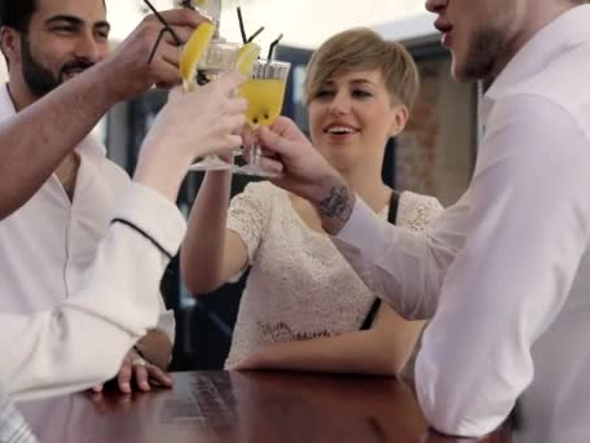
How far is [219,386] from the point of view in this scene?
1.57 m

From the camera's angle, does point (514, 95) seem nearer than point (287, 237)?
Yes

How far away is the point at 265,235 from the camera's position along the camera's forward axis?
2032 millimetres

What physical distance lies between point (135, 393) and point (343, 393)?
368 millimetres

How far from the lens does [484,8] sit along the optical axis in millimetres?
1417

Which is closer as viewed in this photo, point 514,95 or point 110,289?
point 110,289

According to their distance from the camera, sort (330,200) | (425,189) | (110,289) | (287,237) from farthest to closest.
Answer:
(425,189), (287,237), (330,200), (110,289)

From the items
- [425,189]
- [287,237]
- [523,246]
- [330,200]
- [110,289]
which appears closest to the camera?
[110,289]

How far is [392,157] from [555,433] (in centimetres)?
351

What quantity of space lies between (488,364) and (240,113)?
1.56ft

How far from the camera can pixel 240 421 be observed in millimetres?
1312

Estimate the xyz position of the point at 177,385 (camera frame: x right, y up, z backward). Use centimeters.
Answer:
(-21, -30, -157)

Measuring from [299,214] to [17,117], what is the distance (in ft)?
2.60

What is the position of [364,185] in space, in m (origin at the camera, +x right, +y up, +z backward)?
(0.17, 0.09, -2.12)

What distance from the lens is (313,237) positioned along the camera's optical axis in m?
2.02

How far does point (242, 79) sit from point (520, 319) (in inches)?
19.3

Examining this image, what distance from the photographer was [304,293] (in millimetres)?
1945

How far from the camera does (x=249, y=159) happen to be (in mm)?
1547

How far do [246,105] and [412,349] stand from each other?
0.87 meters

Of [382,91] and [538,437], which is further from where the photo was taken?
[382,91]

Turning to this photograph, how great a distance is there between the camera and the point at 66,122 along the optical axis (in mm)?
1430

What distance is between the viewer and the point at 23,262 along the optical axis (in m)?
1.78

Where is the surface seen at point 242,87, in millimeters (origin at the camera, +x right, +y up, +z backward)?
(-84, 215, -1382)
